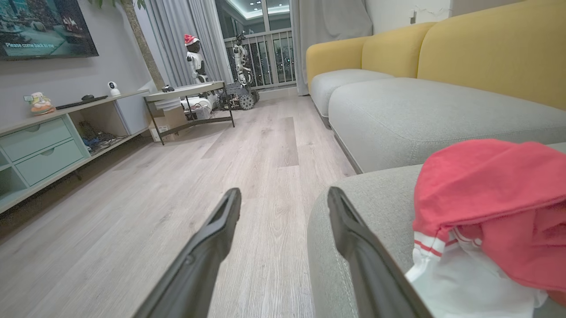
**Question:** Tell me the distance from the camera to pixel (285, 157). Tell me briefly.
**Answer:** The scene depth at pixel (285, 157) is 4.7 ft.

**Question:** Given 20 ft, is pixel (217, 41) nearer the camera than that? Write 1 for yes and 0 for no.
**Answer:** 1

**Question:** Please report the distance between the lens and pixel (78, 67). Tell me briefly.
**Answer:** Along the camera's viewing axis, pixel (78, 67) is 6.0 ft out.

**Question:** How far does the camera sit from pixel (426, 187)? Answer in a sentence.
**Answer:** From where the picture was taken, pixel (426, 187) is about 0.8 ft away.

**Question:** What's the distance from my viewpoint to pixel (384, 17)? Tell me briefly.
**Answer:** The depth of pixel (384, 17) is 8.0 ft.

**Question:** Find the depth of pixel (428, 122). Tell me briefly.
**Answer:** In camera coordinates, pixel (428, 122) has a depth of 2.1 ft.

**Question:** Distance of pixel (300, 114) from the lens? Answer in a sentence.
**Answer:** Seen from the camera, pixel (300, 114) lies at a depth of 7.7 ft.

